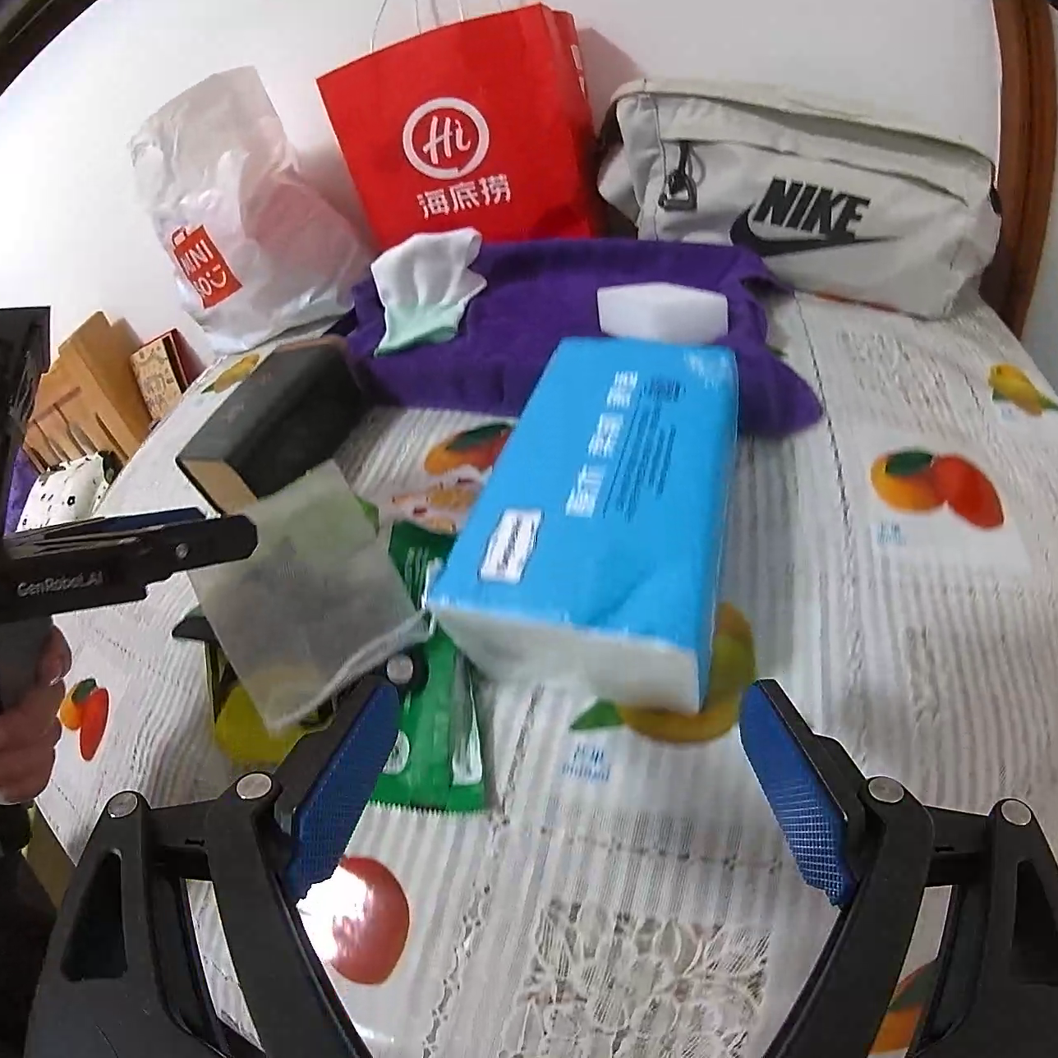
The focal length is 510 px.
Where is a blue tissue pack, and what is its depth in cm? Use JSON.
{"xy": [580, 577], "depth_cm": 14.9}
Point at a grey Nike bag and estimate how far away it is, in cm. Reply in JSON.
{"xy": [857, 207], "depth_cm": 27.7}
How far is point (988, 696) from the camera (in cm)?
14.8
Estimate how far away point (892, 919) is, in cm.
4.2
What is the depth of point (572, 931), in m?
0.131
